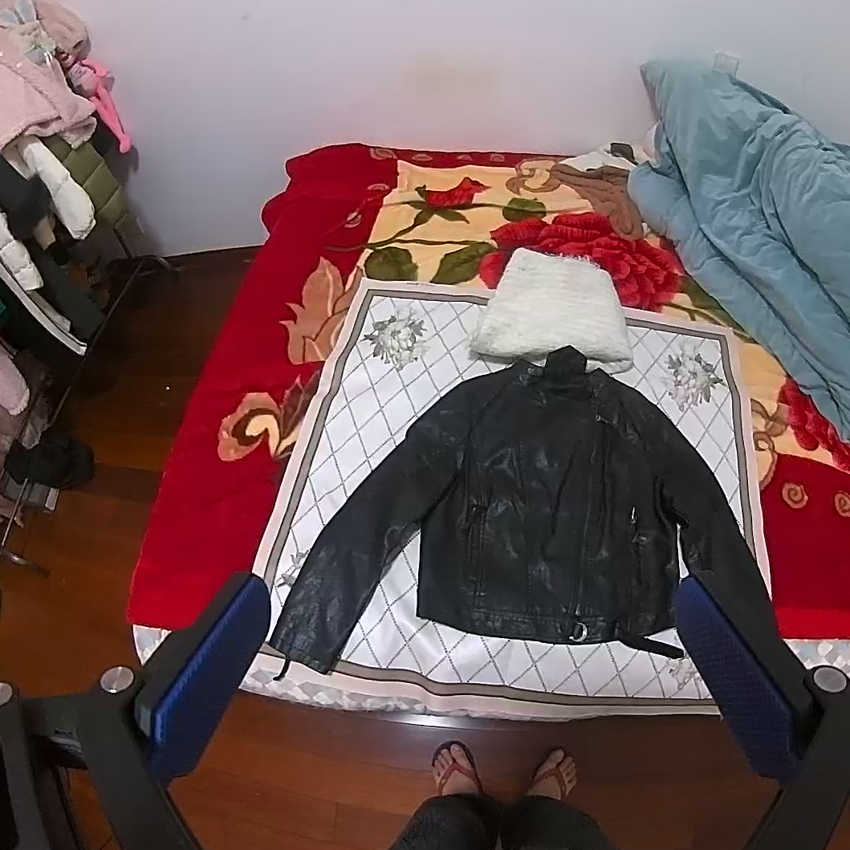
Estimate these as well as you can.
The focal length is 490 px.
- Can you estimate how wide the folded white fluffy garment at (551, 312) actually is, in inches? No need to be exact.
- 11 in
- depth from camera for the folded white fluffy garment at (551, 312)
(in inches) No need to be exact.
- 36 in
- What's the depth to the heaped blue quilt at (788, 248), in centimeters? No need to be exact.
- 89 cm
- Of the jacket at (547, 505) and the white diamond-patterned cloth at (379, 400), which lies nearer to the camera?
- the jacket
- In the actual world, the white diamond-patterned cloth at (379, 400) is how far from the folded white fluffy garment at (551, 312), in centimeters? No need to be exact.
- 37 cm
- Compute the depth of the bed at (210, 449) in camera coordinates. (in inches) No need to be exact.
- 33 in
